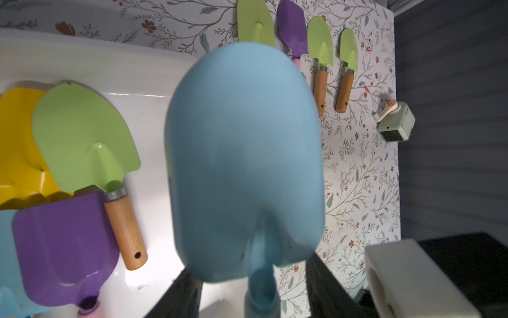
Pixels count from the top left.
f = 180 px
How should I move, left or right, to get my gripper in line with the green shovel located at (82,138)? left
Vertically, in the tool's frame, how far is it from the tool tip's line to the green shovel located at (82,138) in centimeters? 2.8cm up
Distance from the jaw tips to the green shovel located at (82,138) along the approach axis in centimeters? roughly 9.7cm
